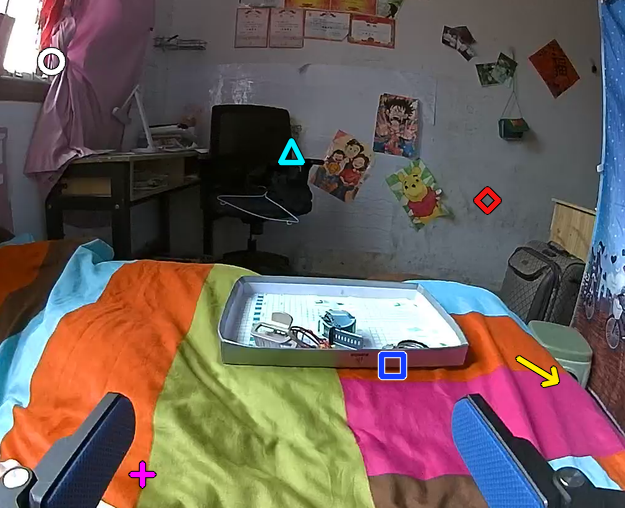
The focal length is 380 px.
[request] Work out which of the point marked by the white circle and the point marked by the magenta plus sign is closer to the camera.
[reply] The point marked by the magenta plus sign.
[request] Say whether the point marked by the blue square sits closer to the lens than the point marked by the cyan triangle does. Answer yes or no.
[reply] Yes.
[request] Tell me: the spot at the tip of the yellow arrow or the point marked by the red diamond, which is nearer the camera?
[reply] The spot at the tip of the yellow arrow.
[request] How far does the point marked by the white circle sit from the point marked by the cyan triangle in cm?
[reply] 145.4 centimetres.
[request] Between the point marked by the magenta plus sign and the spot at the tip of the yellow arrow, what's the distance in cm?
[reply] 56.9 centimetres.
